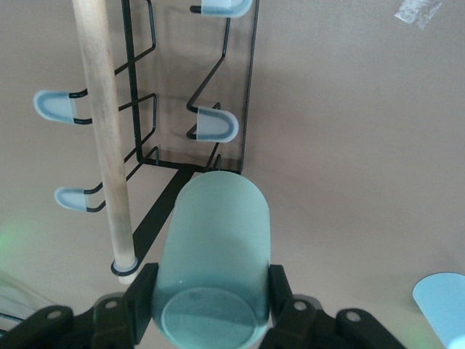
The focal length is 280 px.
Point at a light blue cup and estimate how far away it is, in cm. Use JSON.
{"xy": [211, 299], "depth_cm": 12.2}
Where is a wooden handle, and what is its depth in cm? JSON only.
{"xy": [89, 12], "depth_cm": 12.2}
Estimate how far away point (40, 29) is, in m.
0.300
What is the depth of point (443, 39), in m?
0.253
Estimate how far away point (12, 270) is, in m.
0.522
